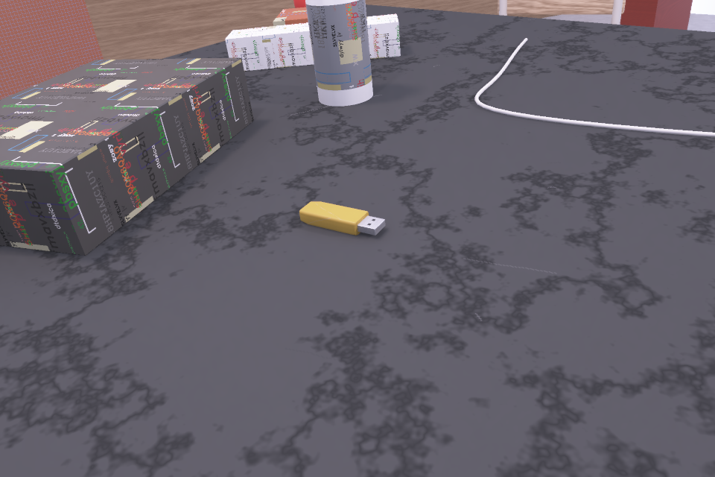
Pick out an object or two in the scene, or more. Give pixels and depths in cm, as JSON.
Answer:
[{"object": "plug", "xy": [340, 218], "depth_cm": 33.7}]

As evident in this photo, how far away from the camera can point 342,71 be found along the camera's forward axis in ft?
1.697

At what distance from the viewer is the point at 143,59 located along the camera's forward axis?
0.522m

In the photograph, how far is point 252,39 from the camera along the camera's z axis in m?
0.652

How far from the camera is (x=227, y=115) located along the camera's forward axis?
0.481 m

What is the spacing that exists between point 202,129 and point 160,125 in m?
0.050

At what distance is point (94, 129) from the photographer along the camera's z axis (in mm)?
370

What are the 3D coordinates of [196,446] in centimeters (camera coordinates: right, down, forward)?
(-6.1, 7.8, 21.9)

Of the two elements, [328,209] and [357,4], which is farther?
[357,4]

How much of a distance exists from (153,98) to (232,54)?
27.0cm

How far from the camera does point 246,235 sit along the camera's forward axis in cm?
35.0

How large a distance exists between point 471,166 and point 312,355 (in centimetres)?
20.3

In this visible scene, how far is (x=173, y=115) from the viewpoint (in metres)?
0.413

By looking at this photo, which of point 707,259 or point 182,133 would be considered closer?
point 707,259

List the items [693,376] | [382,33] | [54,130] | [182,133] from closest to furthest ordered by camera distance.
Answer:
1. [693,376]
2. [54,130]
3. [182,133]
4. [382,33]

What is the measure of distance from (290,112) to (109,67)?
162mm

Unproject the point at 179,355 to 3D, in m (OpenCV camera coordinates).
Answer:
(-0.081, 0.053, 0.263)

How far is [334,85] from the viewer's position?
0.525 m
